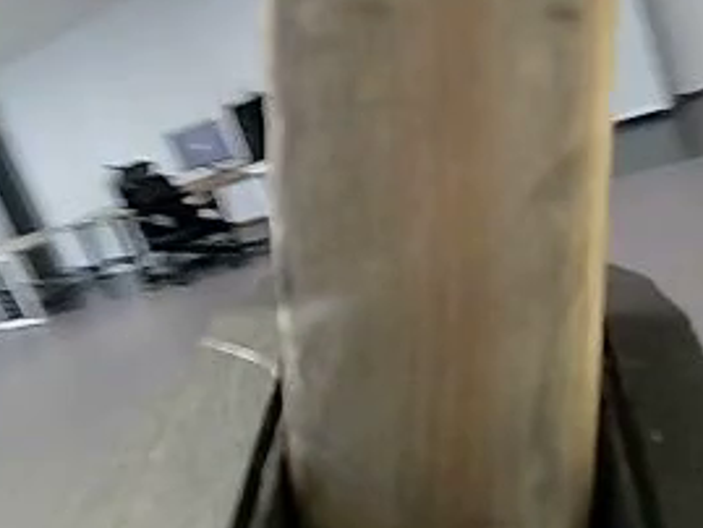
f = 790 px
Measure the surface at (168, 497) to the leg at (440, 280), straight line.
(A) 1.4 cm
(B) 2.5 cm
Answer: B
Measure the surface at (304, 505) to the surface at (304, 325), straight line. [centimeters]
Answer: 1.5 cm
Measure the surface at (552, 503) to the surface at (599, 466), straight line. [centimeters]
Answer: 0.5 cm
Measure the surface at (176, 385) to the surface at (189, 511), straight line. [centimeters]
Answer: 1.3 cm
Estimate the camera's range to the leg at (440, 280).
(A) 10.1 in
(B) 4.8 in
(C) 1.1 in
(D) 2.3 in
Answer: D
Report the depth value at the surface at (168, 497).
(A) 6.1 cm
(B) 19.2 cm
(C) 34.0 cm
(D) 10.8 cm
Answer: A
